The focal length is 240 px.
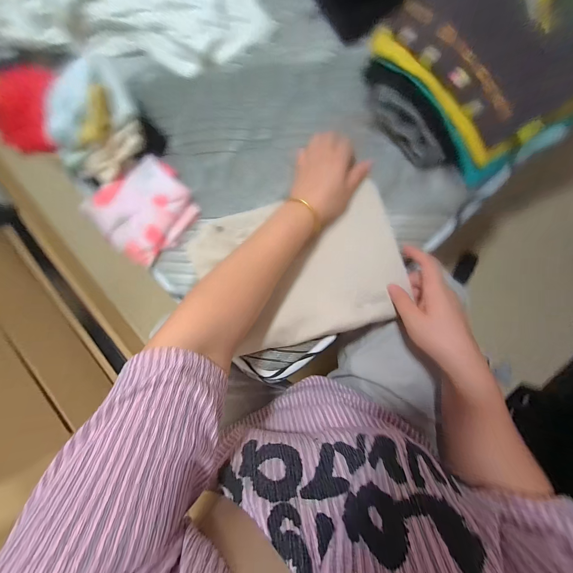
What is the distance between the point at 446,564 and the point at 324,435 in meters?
0.137

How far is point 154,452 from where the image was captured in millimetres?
180

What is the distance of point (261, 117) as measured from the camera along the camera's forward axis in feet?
1.471

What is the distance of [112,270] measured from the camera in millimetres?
1273

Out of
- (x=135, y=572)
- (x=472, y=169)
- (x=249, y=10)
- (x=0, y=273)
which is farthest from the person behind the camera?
(x=0, y=273)

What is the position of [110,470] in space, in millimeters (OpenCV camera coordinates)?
(-120, 125, 166)

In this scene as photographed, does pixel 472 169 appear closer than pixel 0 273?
Yes

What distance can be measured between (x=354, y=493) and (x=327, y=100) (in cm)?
54.4

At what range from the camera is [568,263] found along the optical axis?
810 millimetres

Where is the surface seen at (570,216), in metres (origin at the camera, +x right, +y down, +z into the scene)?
(0.919, -0.227, 0.790)

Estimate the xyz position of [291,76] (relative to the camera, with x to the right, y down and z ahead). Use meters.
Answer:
(0.009, -0.382, 0.445)

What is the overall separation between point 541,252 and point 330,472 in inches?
44.23

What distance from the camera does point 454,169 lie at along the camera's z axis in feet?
1.224

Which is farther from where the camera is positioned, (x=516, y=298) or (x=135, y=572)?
(x=516, y=298)

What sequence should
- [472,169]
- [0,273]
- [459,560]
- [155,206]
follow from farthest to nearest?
1. [0,273]
2. [155,206]
3. [472,169]
4. [459,560]

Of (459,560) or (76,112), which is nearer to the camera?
(459,560)

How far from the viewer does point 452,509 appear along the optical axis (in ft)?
0.658

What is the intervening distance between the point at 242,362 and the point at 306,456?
188mm

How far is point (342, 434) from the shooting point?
0.932 feet

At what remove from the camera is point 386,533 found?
183mm

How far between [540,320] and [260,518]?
1.152 meters

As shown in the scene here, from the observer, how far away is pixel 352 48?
0.435 m

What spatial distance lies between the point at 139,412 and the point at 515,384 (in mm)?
1089
